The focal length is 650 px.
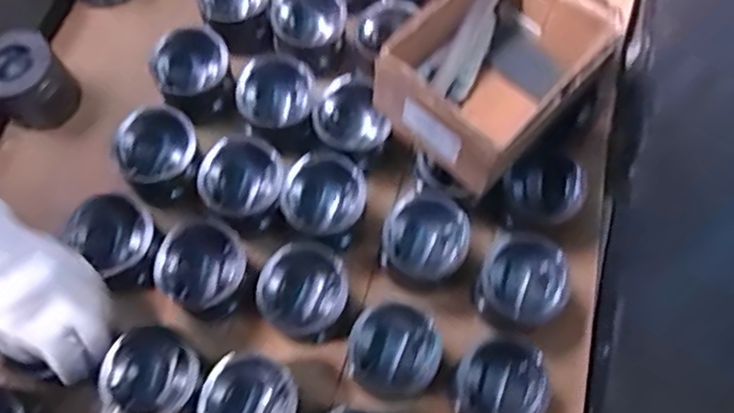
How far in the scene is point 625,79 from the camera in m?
0.820

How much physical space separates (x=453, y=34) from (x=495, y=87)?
0.229ft

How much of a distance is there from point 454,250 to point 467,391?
0.133m

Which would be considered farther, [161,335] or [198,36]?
[198,36]

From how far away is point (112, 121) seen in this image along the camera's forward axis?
812mm

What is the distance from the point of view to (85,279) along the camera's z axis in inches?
20.01

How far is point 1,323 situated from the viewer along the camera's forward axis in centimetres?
46.0

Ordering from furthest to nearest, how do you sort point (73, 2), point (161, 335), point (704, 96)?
point (73, 2) → point (704, 96) → point (161, 335)

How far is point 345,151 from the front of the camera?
2.180ft

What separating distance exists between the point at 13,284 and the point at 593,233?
53.5 cm

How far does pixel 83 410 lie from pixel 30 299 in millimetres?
249

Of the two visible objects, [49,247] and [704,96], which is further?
[704,96]

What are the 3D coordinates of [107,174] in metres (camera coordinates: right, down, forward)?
(-0.332, -0.040, 0.829)

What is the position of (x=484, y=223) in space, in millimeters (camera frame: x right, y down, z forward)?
(130, 18, 716)

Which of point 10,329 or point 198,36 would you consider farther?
point 198,36

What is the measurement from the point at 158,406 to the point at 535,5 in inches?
21.04

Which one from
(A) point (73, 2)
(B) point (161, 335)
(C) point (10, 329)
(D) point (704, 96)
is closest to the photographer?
(C) point (10, 329)

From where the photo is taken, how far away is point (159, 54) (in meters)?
0.702

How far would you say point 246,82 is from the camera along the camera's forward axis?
0.711 m

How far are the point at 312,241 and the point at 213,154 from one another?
0.447ft

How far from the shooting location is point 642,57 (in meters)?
0.814

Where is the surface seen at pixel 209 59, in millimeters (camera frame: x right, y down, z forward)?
(-177, -165, 727)

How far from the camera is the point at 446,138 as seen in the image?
0.602 metres
